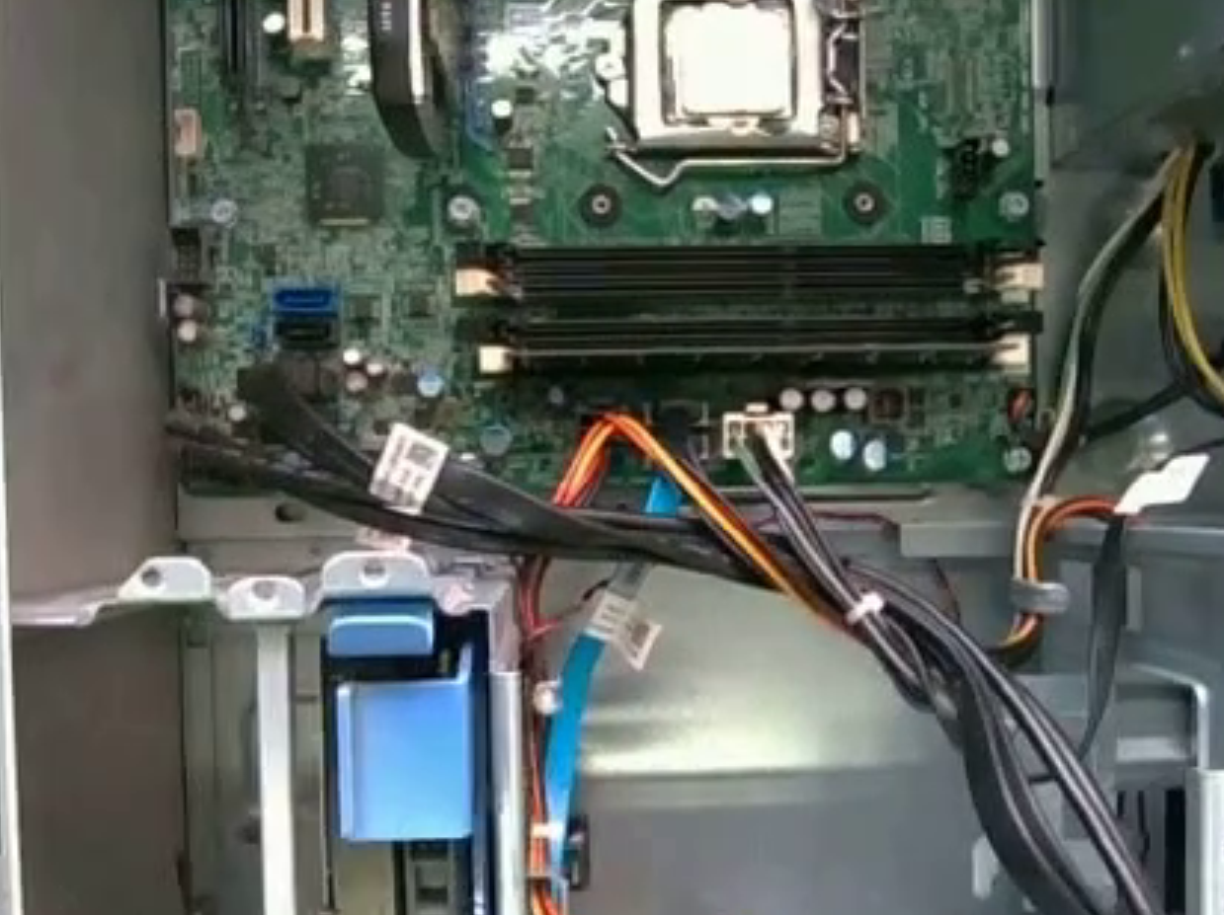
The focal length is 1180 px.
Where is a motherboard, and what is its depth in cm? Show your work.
Pixel: (576, 116)
Edge pixels: (173, 156), (1032, 156)
Apparent size = 1032 - 173 = 859 px
Physical size ≈ 24.2 cm
Depth = focal length × physical size / apparent size = 1180 × 24.2 / 859 = 33.2 cm
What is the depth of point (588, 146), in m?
0.329
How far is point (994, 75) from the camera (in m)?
0.333
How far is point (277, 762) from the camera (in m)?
0.195
